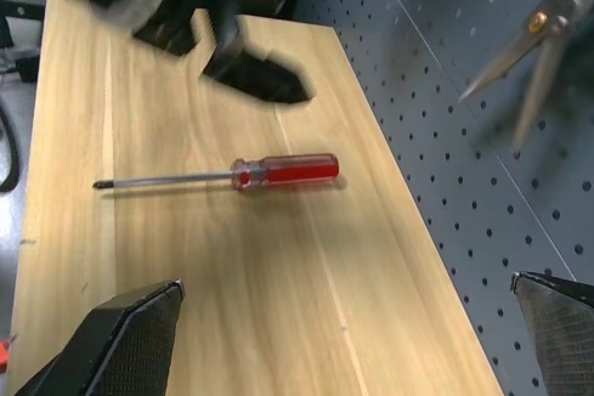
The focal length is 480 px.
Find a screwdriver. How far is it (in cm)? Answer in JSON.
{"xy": [288, 170], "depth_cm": 36.8}
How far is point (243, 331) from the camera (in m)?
0.29
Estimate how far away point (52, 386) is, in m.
0.07
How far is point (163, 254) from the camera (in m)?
0.31
